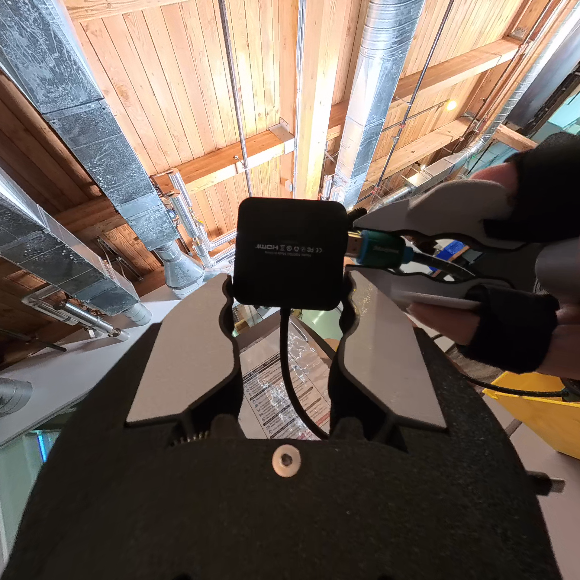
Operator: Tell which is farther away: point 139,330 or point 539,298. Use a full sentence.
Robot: Looking at point 139,330 and point 539,298, the one further back is point 139,330.
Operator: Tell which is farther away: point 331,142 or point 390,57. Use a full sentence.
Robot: Looking at point 331,142 and point 390,57, the one further back is point 331,142.
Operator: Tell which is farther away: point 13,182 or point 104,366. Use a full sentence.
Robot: Looking at point 13,182 and point 104,366, the one further back is point 104,366.
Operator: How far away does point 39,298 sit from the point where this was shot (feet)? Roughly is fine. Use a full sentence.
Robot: The distance from the camera to point 39,298 is 7 feet.
